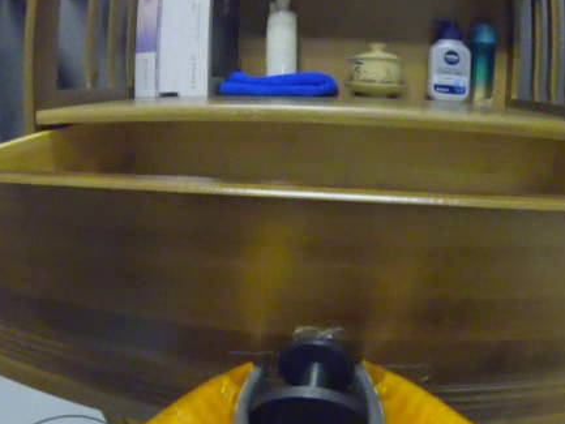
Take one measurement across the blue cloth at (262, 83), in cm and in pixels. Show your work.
True size ~ 13.6 cm
Opposite edges: (221, 83), (336, 85)
Size in pixels = sqrt((336 - 221)**2 + (85 - 83)**2) = 115 px
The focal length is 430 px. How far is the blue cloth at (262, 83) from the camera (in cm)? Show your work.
Depth = focal length * true size / size in pixels = 430 * 13.6 / 115 = 50.9 cm
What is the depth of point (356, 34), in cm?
59.1
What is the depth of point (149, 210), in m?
0.133
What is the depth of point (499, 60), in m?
0.583
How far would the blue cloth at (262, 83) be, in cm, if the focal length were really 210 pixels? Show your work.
Depth = focal length * true size / size in pixels = 210 * 13.6 / 115 = 24.8 cm
